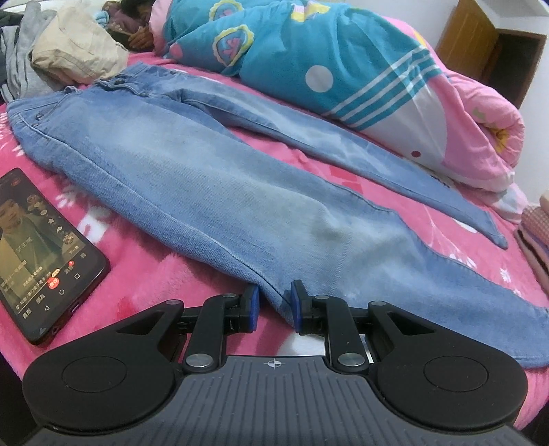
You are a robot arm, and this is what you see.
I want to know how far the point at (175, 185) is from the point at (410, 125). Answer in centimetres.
48.0 cm or so.
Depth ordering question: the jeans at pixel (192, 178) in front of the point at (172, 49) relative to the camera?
yes
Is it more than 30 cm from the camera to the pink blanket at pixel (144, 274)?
no
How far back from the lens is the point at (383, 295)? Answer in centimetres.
17.4 cm.
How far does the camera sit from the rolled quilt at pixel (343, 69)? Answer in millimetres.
Somewhere near 429 mm.
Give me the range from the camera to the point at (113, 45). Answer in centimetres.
The camera is 38.9 cm from the point at (113, 45).
